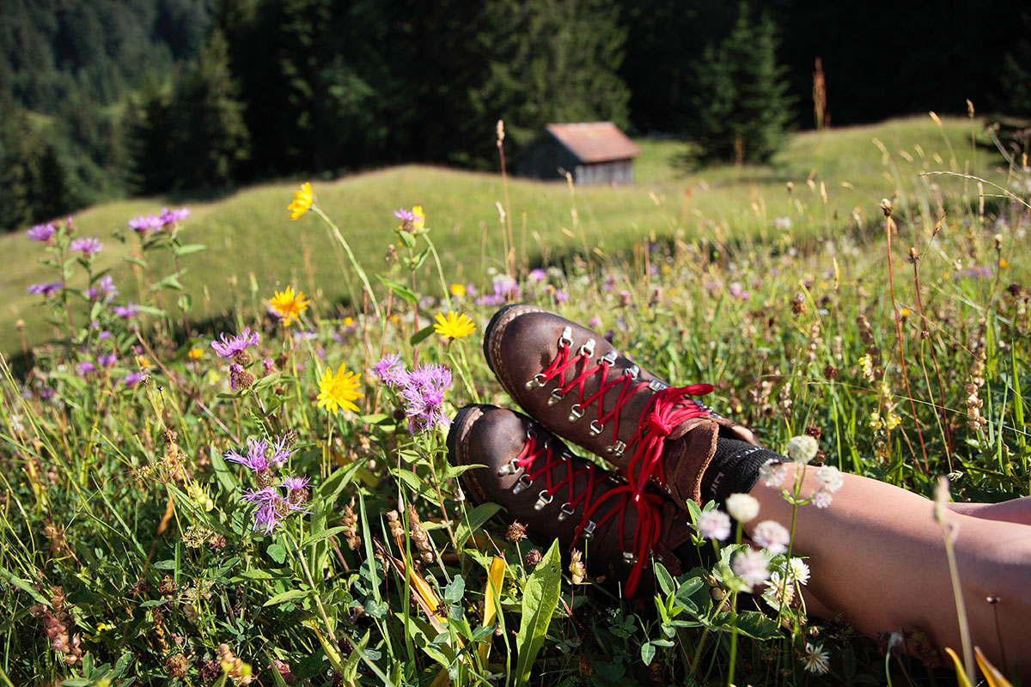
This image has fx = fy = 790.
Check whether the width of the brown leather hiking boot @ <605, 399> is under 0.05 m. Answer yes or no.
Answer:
No
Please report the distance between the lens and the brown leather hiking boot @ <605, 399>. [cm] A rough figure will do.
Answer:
84 cm
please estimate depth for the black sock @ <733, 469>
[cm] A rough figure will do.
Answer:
70 cm
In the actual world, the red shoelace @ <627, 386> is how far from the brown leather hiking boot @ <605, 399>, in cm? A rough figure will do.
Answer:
3 cm
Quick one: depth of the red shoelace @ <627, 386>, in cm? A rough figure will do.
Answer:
84 cm
